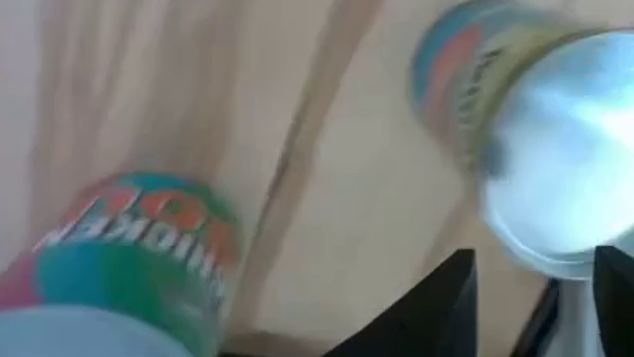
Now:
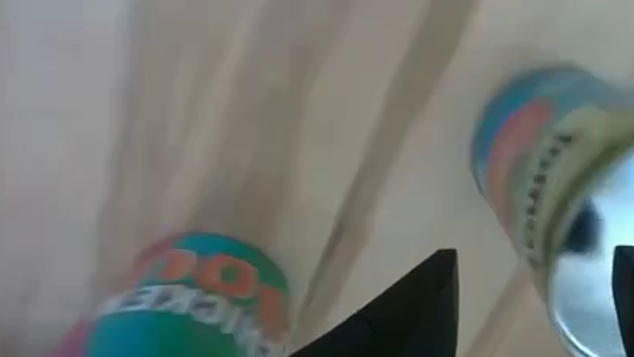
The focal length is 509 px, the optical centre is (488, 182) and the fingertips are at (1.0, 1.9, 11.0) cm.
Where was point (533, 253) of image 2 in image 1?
[470, 159]
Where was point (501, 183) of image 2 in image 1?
[439, 101]
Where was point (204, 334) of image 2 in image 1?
[154, 260]
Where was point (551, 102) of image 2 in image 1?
[480, 26]
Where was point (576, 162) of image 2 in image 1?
[501, 74]
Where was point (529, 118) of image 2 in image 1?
[462, 42]
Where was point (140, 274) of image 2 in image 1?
[80, 211]
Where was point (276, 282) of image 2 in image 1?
[224, 214]
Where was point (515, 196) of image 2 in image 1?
[450, 111]
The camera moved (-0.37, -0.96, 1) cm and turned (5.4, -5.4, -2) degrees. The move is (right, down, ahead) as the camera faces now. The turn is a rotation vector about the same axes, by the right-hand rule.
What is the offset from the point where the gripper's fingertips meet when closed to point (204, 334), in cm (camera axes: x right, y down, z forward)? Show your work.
Same point in image 1: (154, 260)
Lens distortion: small
Corrected for the turn = (154, 260) rotated by (-5.4, 5.4, 2) degrees = (211, 294)
Parallax in y = 294 − 334 = -40 px
Pixels from centre = 294 − 182 = 112 px
Depth = (focal length × move down − pixels from centre × move ahead) ÷ parallax = (509 × (-0.96) − 112 × 1) ÷ (-40) = (-488.64 − 112) ÷ (-40) = -600.64 ÷ (-40) = 15.0 cm
Right of the camera = (x − centre x) × depth ÷ focal length = (204 − 488) × 15.0 ÷ 509 = -8.4 cm
Down from the camera = (y − centre y) × depth ÷ focal length = (334 − 182) × 15.0 ÷ 509 = 4.5 cm
From the fingertips = (right, down, depth) − fingertips = (-8.4, 4.5, 15.0) − (1.0, 1.9, 11.0) = (-9.4, 2.6, 4.0) cm
Is that point where the fingertips would close? no
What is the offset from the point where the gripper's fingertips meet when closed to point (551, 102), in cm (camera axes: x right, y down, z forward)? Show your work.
Same point in image 1: (480, 26)
Lens distortion: small
Corrected for the turn = (480, 26) rotated by (-5.4, 5.4, 2) degrees = (532, 77)
Parallax in y = 77 − 102 = -25 px
Pixels from centre = 77 − 182 = -105 px
Depth = (focal length × move down − pixels from centre × move ahead) ÷ parallax = (509 × (-0.96) − (-105) × 1) ÷ (-25) = (-488.64 − (-105)) ÷ (-25) = -383.64 ÷ (-25) = 15.3 cm
Right of the camera = (x − centre x) × depth ÷ focal length = (551 − 488) × 15.3 ÷ 509 = 1.9 cm
Down from the camera = (y − centre y) × depth ÷ focal length = (102 − 182) × 15.3 ÷ 509 = -2.4 cm
From the fingertips = (right, down, depth) − fingertips = (1.9, -2.4, 15.3) − (1.0, 1.9, 11.0) = (0.9, -4.3, 4.3) cm
Is that point where the fingertips would close? no
